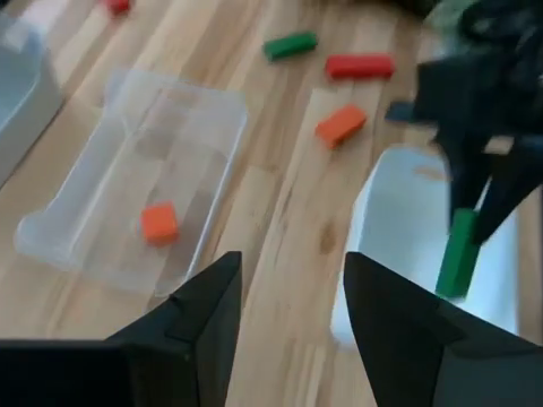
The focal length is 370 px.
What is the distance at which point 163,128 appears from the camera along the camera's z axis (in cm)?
42.2

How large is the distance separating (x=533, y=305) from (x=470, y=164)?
22.3cm

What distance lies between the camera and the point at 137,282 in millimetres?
350

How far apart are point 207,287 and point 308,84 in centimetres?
44.4

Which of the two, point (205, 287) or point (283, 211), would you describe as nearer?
point (205, 287)

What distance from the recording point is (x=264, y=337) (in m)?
0.348

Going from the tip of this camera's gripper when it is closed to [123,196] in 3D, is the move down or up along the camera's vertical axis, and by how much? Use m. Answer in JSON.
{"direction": "up", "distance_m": 0.028}

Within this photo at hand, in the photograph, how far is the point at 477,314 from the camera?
34.9 cm

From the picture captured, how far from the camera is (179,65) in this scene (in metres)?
0.464

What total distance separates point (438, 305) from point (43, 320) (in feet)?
1.173

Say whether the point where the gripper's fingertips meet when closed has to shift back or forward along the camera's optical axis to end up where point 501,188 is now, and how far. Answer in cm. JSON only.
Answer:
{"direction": "forward", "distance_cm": 15.1}

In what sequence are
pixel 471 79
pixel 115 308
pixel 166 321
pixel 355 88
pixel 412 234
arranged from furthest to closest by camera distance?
pixel 355 88 → pixel 412 234 → pixel 115 308 → pixel 471 79 → pixel 166 321

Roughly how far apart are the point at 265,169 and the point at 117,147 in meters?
0.167

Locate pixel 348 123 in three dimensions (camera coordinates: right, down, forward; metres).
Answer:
(0.094, -0.097, 0.448)

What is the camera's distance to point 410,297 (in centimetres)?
7.6

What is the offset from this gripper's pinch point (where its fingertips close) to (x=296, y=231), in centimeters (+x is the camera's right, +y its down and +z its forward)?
(1.9, 1.0, 28.7)

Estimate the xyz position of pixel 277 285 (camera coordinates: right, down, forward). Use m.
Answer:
(0.006, 0.083, 0.369)

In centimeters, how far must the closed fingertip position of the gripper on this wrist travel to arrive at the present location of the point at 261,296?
26.4

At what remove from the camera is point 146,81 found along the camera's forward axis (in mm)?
445

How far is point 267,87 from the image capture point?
47.0 cm

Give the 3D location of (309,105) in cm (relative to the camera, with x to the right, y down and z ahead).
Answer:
(4.8, -12.5, 46.9)

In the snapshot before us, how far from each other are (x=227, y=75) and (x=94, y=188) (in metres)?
0.216

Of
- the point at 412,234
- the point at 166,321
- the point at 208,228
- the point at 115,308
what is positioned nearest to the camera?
the point at 166,321

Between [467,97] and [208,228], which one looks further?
[208,228]

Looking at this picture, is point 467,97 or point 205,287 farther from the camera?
point 467,97

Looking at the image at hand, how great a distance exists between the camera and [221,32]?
497 millimetres

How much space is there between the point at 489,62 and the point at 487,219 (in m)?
0.106
